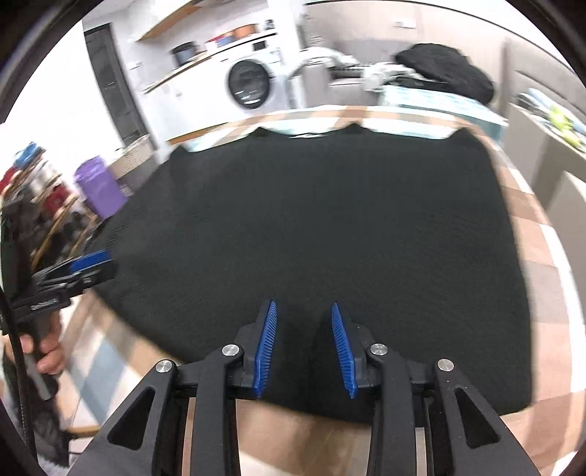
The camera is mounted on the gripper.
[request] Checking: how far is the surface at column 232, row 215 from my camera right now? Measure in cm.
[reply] 25.1 cm
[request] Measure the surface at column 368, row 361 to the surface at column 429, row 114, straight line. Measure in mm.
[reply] 608 mm
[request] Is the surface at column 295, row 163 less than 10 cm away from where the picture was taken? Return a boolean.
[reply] false
